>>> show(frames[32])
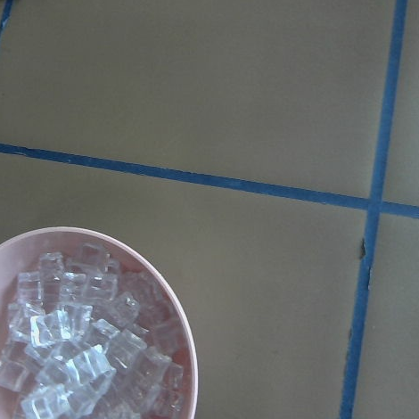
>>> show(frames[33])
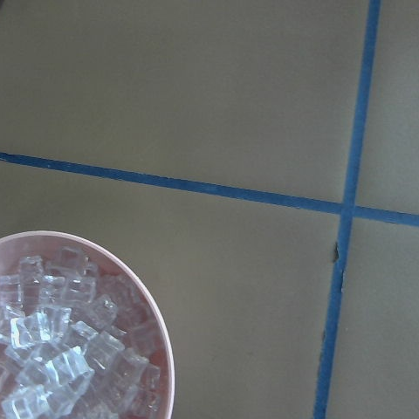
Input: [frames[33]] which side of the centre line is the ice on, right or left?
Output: Left.
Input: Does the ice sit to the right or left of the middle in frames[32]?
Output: Left.
